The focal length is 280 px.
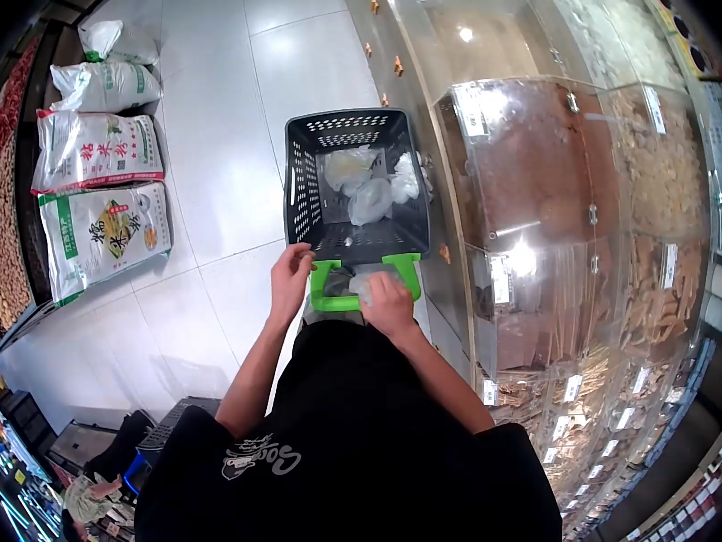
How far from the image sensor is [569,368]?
21.64 inches

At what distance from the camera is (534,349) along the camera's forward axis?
1.865 ft

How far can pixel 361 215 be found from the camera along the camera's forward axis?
3.569 ft

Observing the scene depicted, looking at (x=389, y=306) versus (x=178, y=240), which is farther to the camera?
(x=178, y=240)

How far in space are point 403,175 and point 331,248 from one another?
30.2 cm

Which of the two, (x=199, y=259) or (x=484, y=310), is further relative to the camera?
(x=199, y=259)

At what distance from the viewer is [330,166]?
3.560 feet

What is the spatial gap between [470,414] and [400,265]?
1.274ft

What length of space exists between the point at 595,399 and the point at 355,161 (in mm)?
1228

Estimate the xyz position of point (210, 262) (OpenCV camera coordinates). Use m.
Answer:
(-0.809, -0.053, 1.343)

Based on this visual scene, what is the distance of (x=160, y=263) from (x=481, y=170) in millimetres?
1623

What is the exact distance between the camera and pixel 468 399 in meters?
0.413

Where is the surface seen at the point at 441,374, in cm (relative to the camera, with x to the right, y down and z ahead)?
(14.0, 17.8, 44.2)

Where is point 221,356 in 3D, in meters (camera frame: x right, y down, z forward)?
(-0.854, 0.512, 1.486)

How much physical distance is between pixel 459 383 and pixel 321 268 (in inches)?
15.90

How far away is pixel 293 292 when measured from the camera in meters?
0.436

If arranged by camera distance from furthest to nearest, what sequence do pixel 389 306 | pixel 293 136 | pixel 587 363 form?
1. pixel 293 136
2. pixel 587 363
3. pixel 389 306

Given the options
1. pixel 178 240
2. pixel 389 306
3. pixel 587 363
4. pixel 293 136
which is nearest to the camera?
pixel 389 306

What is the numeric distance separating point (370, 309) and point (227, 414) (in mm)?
301

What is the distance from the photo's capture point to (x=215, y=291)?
54.48 inches

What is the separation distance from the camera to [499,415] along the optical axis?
2.405 ft

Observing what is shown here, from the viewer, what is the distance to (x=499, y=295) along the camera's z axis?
1.707 feet

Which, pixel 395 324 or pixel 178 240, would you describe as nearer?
pixel 395 324
